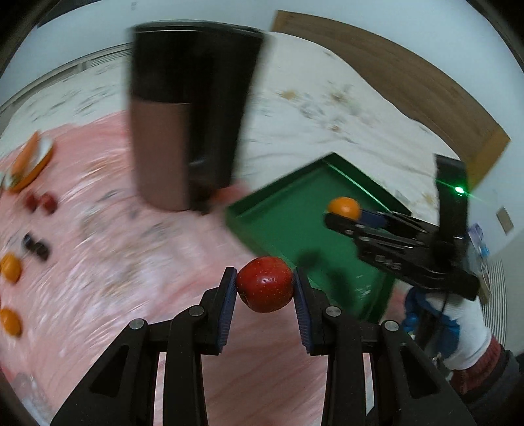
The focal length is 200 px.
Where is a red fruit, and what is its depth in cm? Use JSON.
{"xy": [265, 284], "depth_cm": 10.1}
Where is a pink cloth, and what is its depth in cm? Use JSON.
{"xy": [131, 279], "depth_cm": 17.8}
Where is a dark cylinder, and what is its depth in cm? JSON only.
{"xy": [187, 125], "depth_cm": 17.1}
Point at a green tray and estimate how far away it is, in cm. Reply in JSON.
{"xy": [295, 223], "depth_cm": 28.5}
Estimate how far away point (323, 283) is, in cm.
23.5
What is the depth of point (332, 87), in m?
0.608
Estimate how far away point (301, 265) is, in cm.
24.4
